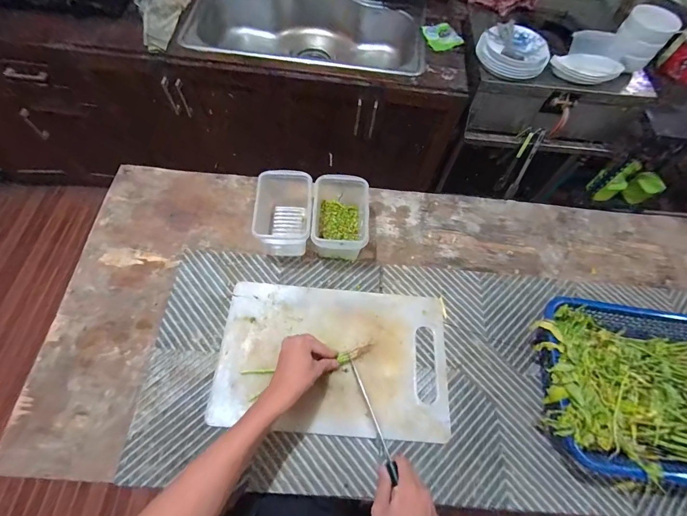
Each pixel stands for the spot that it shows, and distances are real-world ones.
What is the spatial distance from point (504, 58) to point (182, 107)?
3.742 feet

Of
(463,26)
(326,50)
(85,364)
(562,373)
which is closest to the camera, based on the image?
(562,373)

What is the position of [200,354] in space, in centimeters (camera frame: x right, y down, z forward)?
(-25.1, 16.8, 59.4)

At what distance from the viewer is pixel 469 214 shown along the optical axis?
769 mm

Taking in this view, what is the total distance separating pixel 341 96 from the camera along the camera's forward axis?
1.22 metres

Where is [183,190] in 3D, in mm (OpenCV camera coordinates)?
(-355, -150, 753)

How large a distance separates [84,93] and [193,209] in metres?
0.89

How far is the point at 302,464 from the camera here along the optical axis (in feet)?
1.73

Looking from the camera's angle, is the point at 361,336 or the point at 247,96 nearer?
the point at 361,336

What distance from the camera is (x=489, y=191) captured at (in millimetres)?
1348

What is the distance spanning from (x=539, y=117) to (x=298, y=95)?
855 millimetres

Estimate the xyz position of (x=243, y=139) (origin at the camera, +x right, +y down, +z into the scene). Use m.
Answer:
(-0.394, -0.468, 1.337)

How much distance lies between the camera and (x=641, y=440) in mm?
522

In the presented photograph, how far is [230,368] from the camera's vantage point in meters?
0.58

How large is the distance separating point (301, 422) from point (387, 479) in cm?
16.2

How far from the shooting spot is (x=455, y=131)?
4.175 feet

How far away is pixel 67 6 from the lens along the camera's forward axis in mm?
1245

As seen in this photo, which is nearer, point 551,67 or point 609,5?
point 551,67

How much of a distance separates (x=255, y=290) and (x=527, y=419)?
0.53 meters

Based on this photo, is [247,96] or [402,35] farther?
[402,35]

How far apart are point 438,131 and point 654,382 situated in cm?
95.9

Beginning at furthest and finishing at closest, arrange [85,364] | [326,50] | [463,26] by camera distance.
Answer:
[326,50]
[463,26]
[85,364]

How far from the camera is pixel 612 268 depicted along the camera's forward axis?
0.73m
